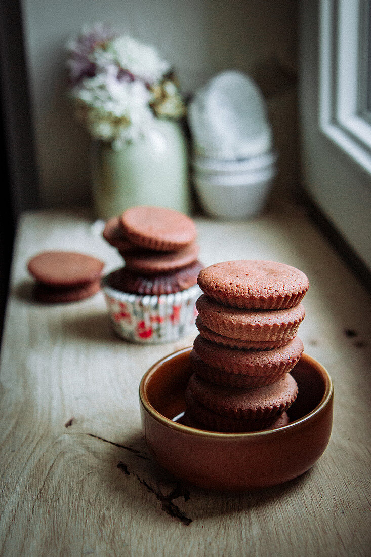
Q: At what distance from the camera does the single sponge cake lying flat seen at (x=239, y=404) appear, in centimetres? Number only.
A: 50.2
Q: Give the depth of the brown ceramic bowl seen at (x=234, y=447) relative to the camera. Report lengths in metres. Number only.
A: 0.475
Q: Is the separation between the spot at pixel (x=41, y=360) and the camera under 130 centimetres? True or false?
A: true
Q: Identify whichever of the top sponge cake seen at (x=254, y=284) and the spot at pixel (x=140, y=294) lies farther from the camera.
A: spot at pixel (x=140, y=294)
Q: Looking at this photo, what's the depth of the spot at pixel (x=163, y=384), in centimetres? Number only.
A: 56.3
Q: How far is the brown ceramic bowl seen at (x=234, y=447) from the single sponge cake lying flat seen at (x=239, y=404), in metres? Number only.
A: 0.034
